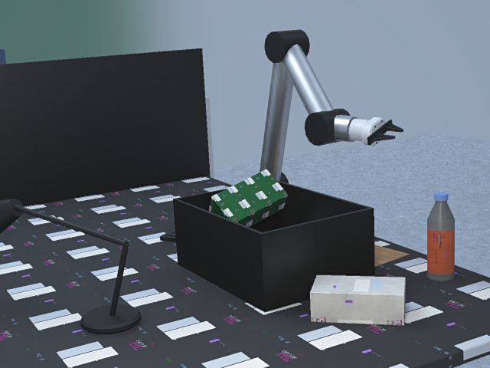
distance between the bottle at 441,240 and the box at 358,300 = 1.0 ft
line length the spot at pixel 377,280 to the spot at pixel 85,89 = 4.7 ft
estimated depth of the spot at pixel 158,332 = 5.1 ft
the spot at pixel 366,225 → the spot at pixel 158,332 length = 1.7 ft
